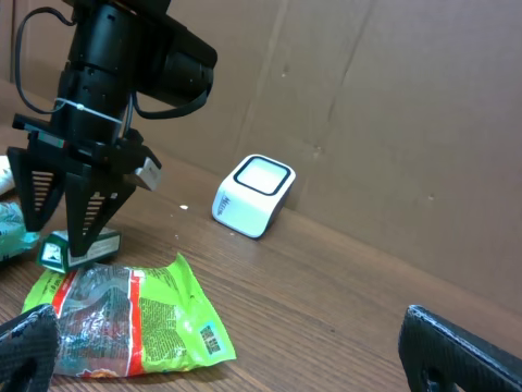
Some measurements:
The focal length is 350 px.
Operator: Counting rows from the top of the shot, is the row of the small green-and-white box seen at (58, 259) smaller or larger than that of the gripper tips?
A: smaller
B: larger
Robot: A
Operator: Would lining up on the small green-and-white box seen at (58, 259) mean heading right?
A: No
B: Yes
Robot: A
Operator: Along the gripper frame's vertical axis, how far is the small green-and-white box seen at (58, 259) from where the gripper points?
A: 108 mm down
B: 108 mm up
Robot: A
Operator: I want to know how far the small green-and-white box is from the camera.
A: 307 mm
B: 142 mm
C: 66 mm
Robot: A
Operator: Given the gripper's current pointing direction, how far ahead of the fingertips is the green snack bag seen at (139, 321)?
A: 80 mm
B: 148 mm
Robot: B
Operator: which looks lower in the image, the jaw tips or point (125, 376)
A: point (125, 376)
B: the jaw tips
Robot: A
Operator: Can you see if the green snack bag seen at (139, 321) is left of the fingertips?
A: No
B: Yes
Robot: B
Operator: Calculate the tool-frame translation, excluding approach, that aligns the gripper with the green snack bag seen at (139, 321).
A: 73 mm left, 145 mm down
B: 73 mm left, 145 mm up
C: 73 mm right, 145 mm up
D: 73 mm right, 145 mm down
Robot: A
